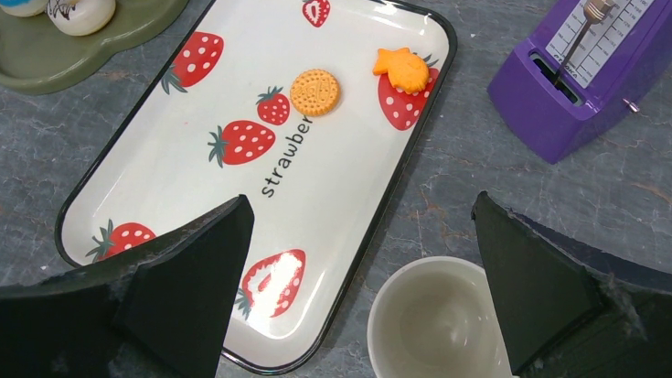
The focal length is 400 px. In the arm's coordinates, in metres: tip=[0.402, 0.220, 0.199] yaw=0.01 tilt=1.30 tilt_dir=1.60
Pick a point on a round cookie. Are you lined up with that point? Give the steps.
Round cookie: pixel (315, 90)
Going straight down, the gripper lands at: (382, 271)
Error right in the image ≈ -0.059 m
Error up in the image ≈ 0.166 m
Image right, in the arm's axes = (cos(yaw), sin(yaw)) = (cos(0.01), sin(0.01)) = (1.000, 0.010)
Image up, in the arm's axes = (-sin(yaw), cos(yaw)) = (-0.010, 1.000)
Move = error right × image right + error up × image up = -0.059 × (1.000, 0.010) + 0.166 × (-0.010, 1.000) = (-0.061, 0.165) m
Goal = tip + move = (0.402, 0.220) + (-0.061, 0.165) = (0.341, 0.385) m
Length of the move = √((-0.061)² + 0.165²) = 0.176 m
Lined up (within 0.02 m)? 0.176 ≥ 0.02, so no
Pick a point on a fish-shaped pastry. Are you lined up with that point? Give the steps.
Fish-shaped pastry: pixel (404, 67)
Going straight down, the gripper lands at: (382, 271)
Error right in the image ≈ 0.025 m
Error up in the image ≈ 0.179 m
Image right, in the arm's axes = (cos(yaw), sin(yaw)) = (cos(0.01), sin(0.01)) = (1.000, 0.010)
Image up, in the arm's axes = (-sin(yaw), cos(yaw)) = (-0.010, 1.000)
Move = error right × image right + error up × image up = 0.025 × (1.000, 0.010) + 0.179 × (-0.010, 1.000) = (0.023, 0.179) m
Goal = tip + move = (0.402, 0.220) + (0.023, 0.179) = (0.425, 0.399) m
Length of the move = √(0.023² + 0.179²) = 0.180 m
Lined up (within 0.02 m)? 0.180 ≥ 0.02, so no
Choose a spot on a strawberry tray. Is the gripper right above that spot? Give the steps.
Strawberry tray: pixel (213, 140)
Going straight down, the gripper lands at: (382, 271)
Error right in the image ≈ -0.159 m
Error up in the image ≈ 0.123 m
Image right, in the arm's axes = (cos(yaw), sin(yaw)) = (cos(0.01), sin(0.01)) = (1.000, 0.010)
Image up, in the arm's axes = (-sin(yaw), cos(yaw)) = (-0.010, 1.000)
Move = error right × image right + error up × image up = -0.159 × (1.000, 0.010) + 0.123 × (-0.010, 1.000) = (-0.160, 0.121) m
Goal = tip + move = (0.402, 0.220) + (-0.160, 0.121) = (0.242, 0.341) m
Length of the move = √((-0.160)² + 0.121²) = 0.201 m
Lined up (within 0.02 m)? 0.201 ≥ 0.02, so no
